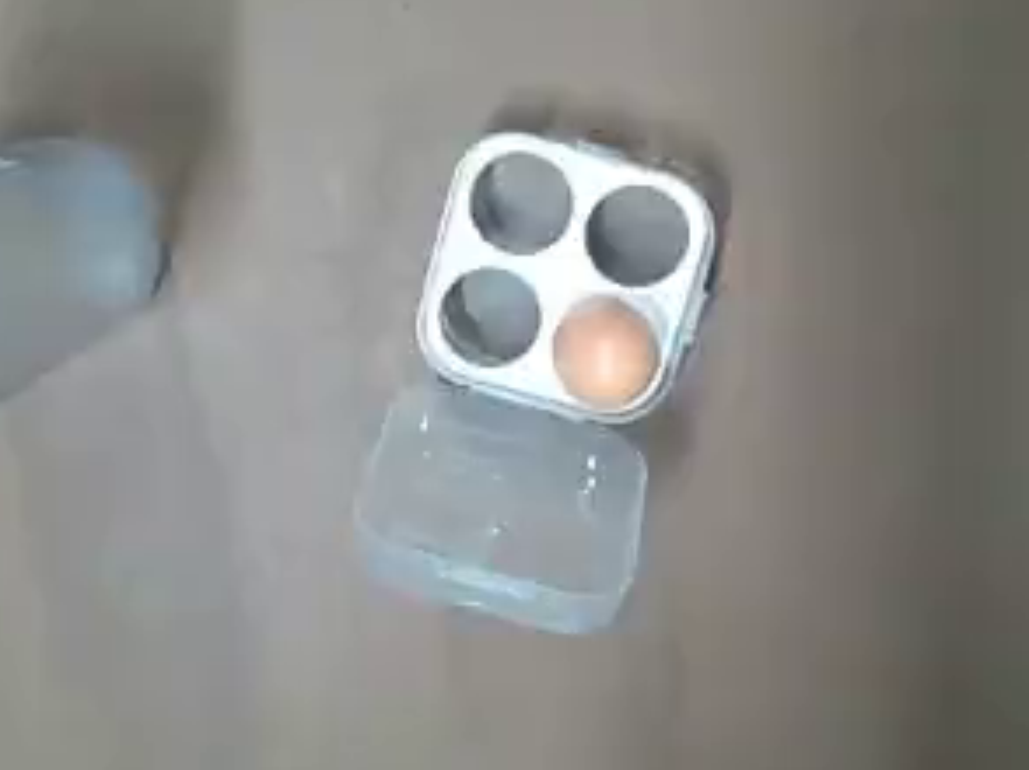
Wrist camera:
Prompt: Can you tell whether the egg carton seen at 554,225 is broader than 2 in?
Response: Yep.

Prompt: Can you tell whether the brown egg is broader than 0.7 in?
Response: Yep.

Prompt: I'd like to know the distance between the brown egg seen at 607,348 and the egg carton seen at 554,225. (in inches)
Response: 2.2

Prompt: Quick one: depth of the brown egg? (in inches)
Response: 20.4

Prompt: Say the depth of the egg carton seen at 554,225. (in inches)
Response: 21.2

